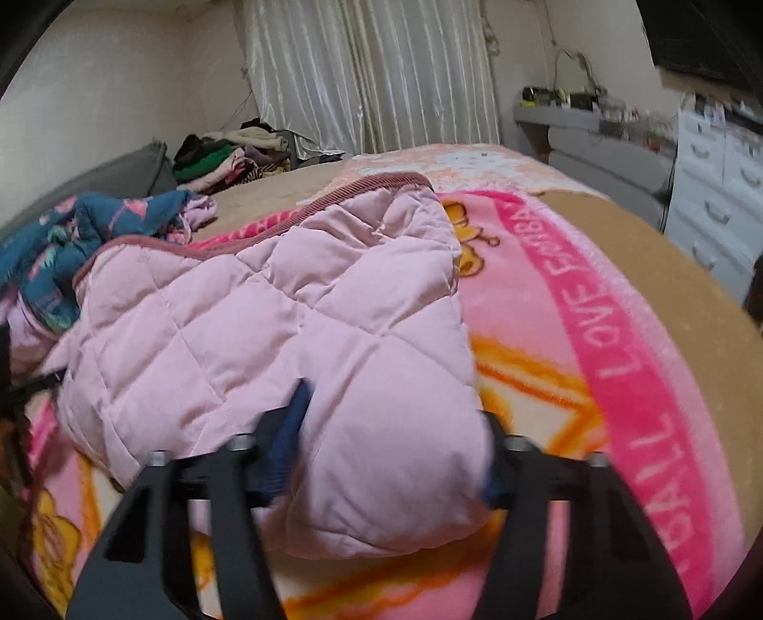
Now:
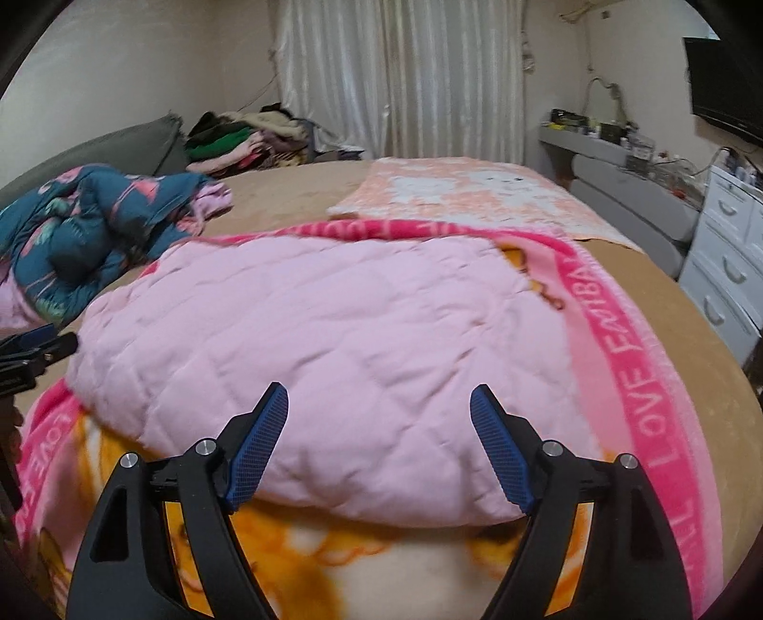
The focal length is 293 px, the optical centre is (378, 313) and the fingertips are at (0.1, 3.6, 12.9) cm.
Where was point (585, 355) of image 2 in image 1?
[518, 279]
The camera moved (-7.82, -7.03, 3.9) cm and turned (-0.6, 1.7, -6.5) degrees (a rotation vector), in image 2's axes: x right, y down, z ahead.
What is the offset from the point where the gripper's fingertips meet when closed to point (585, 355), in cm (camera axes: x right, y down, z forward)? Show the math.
Match in image 1: (518, 279)
Lens distortion: too large to triangulate
Depth by eye ≈ 26.1 cm
Right of the camera ≈ 22.7 cm
Down from the camera ≈ 4.7 cm
Offset = (right, down, depth) − fingertips = (22.7, 4.7, 26.1) − (0.1, 3.6, 12.9) = (22.6, 1.1, 13.2) cm
Between the fingers? no
